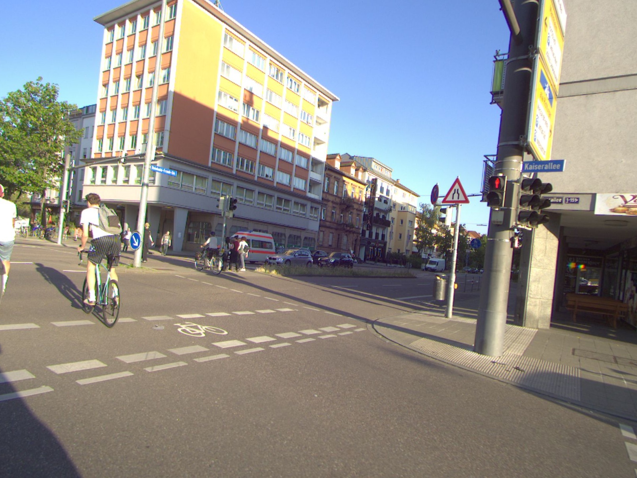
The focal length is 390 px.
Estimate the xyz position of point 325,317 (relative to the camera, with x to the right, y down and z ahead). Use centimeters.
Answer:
(15, 183, 947)

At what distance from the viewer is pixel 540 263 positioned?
1069cm

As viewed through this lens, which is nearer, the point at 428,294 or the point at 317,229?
the point at 428,294

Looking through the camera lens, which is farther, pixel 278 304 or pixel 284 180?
pixel 284 180

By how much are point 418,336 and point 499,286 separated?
2010 mm

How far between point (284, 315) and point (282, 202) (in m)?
42.7

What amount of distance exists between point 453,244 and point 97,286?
256 feet

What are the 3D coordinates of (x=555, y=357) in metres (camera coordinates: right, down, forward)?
(4.55, 2.19, 7.55)

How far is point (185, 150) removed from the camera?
36.5 metres

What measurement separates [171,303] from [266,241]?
22.4 m

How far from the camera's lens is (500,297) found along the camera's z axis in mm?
7139

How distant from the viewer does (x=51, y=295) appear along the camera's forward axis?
761 centimetres

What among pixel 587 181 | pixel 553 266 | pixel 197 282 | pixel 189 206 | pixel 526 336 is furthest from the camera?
pixel 189 206

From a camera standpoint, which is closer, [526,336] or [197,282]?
[526,336]

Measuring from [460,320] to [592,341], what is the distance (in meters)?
3.07

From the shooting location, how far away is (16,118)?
44475 mm

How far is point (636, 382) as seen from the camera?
6.38 m

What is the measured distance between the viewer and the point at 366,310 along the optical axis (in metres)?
11.5

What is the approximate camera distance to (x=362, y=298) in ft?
48.7

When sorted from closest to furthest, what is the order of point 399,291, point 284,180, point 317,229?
point 399,291 < point 284,180 < point 317,229

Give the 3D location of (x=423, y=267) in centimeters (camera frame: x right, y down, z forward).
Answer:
(1874, 484, 7040)

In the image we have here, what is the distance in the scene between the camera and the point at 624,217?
10.3m

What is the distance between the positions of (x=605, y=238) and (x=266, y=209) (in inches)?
1375
